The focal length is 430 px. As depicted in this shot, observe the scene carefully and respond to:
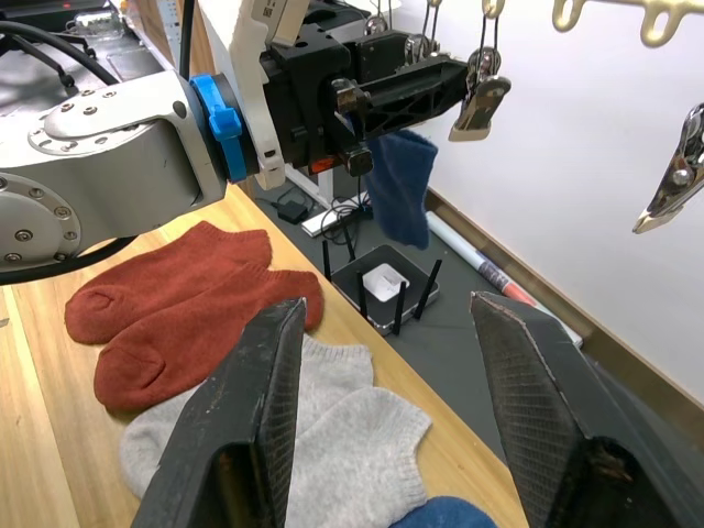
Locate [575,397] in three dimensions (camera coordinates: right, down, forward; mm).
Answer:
(32, 19, 61)

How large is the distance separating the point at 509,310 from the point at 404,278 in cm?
108.9

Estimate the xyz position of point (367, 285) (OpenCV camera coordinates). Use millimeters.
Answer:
(38, 61, 1161)

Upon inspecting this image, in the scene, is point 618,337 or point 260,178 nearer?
point 260,178

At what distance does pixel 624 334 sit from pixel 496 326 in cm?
106.8

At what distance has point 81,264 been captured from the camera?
187mm

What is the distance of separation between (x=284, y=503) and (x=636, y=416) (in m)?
0.056

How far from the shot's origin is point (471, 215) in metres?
1.238

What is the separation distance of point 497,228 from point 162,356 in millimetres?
1010

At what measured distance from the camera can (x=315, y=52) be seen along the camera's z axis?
177 mm

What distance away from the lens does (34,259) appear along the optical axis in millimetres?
174

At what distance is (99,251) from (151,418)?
0.513 feet

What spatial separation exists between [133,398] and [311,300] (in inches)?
6.03

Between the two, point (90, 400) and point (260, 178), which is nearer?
point (260, 178)

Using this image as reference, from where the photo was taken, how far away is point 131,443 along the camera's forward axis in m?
0.282

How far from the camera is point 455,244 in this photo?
128.3 cm

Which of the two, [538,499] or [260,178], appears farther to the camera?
[260,178]

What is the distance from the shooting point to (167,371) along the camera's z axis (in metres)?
0.324

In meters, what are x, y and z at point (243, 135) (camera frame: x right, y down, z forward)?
(-0.046, -0.054, 0.180)

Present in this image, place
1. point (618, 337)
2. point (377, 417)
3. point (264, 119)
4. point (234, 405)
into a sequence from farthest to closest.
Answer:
1. point (618, 337)
2. point (377, 417)
3. point (264, 119)
4. point (234, 405)

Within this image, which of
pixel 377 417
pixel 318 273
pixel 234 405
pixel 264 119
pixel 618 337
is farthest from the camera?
pixel 618 337

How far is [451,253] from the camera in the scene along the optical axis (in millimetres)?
1286

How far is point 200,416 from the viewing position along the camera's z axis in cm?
6.3
